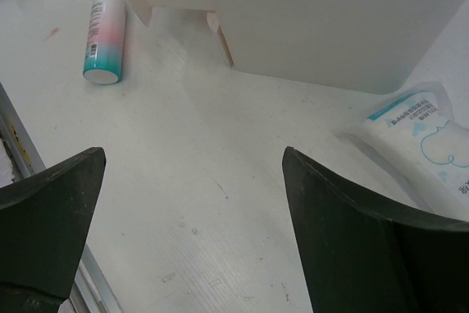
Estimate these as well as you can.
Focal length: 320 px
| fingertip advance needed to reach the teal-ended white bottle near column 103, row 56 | 9 inches |
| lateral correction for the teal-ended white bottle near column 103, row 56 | left |
